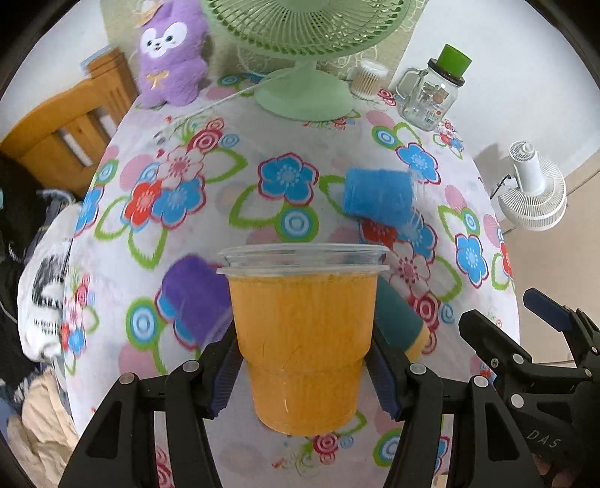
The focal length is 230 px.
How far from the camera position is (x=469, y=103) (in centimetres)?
38.0

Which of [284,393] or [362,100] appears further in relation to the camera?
[362,100]

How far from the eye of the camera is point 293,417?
79 millimetres

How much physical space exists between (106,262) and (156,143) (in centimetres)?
19.3

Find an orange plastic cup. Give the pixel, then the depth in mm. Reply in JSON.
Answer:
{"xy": [302, 338], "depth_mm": 76}

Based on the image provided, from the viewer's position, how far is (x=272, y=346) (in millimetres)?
78

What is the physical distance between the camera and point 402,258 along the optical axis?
0.26 meters

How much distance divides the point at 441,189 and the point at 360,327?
1.095ft

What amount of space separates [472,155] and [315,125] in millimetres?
643

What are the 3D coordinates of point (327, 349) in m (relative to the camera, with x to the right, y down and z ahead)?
(0.009, 0.031, 0.077)

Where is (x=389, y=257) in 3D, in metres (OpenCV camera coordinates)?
(0.102, -0.005, 0.258)

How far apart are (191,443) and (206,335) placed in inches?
4.42

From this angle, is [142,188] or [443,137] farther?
[443,137]

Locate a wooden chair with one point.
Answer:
(64, 128)

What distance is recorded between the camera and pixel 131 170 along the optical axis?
0.25 m

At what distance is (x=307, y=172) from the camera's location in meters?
0.28

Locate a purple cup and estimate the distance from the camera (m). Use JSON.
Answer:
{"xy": [195, 297], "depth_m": 0.160}

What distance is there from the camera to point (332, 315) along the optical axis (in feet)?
0.25

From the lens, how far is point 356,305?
0.261 feet

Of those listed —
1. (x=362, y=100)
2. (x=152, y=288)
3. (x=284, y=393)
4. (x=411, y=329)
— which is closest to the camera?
(x=284, y=393)
